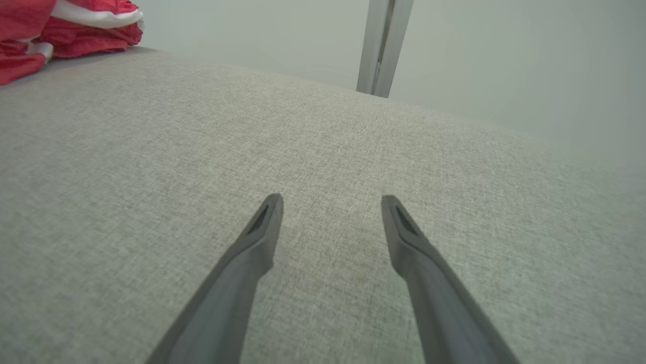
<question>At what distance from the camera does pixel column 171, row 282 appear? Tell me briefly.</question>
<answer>Seen from the camera, pixel column 171, row 282 lies at a depth of 9 centimeters.</answer>
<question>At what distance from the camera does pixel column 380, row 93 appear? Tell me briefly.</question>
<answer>Seen from the camera, pixel column 380, row 93 lies at a depth of 56 centimeters.</answer>
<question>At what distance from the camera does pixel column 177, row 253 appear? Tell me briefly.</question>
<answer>Seen from the camera, pixel column 177, row 253 lies at a depth of 10 centimeters.</answer>
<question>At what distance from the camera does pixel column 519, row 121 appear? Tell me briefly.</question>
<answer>Seen from the camera, pixel column 519, row 121 lies at a depth of 49 centimeters.</answer>
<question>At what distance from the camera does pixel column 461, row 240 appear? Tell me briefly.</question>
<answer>Seen from the camera, pixel column 461, row 240 lies at a depth of 12 centimeters.</answer>
